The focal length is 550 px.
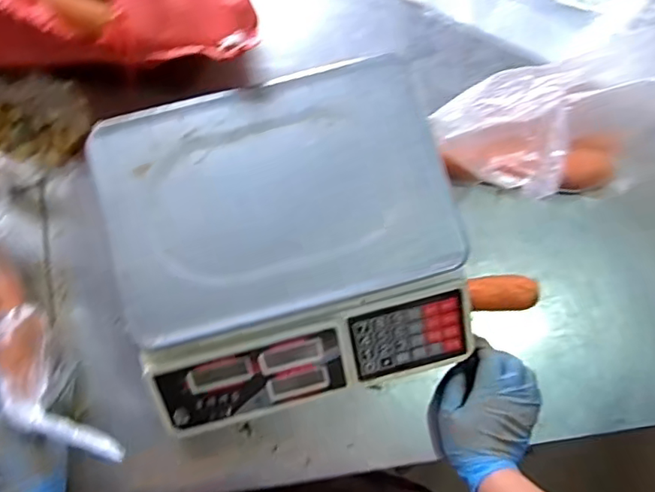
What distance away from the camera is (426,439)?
591 mm

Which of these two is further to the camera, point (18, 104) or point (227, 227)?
point (18, 104)

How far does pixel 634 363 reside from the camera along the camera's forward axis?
0.629m

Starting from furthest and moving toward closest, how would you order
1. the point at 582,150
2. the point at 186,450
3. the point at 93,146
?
the point at 582,150 > the point at 186,450 > the point at 93,146

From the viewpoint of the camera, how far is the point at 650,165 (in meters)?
0.639

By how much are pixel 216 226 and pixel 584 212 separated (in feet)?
1.364

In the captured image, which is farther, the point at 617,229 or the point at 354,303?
the point at 617,229

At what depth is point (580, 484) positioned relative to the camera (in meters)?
1.528

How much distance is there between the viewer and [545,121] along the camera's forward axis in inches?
19.24

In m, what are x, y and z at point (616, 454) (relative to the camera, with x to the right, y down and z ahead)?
(0.740, 0.537, 1.469)

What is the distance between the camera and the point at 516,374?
57.3cm

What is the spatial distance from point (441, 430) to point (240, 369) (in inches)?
8.75

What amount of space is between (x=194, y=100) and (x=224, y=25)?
7.5 centimetres

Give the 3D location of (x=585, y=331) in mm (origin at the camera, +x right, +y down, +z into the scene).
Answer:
(284, 94, 628)

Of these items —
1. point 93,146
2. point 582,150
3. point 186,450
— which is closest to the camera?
point 93,146

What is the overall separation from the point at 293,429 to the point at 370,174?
11.09 inches

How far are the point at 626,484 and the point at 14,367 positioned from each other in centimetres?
152.3

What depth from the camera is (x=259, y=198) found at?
1.741 ft

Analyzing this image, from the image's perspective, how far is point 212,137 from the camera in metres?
0.529

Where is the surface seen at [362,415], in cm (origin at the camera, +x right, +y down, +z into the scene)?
(3.7, 18.4, 59.6)

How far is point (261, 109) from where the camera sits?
53.9 centimetres

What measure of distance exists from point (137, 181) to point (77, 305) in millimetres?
189

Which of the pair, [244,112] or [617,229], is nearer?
[244,112]
